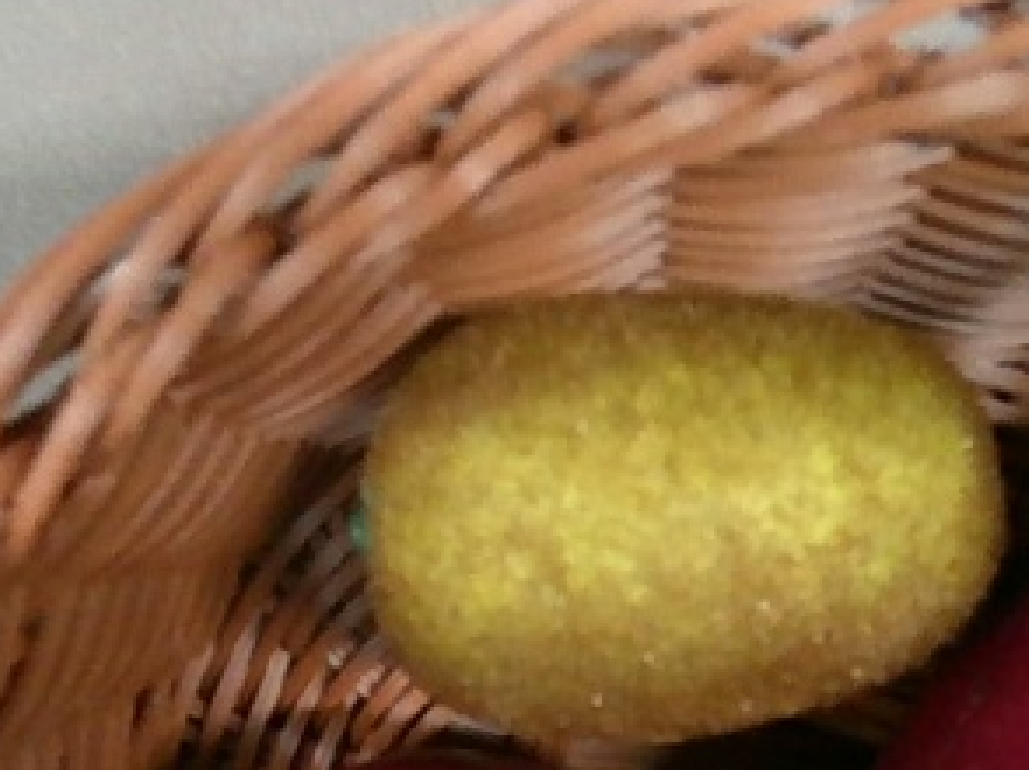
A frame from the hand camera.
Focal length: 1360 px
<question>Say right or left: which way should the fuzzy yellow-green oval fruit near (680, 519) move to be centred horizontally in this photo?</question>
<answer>Left.</answer>
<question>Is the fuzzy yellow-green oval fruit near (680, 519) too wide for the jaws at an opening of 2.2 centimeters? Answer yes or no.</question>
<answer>Yes.</answer>
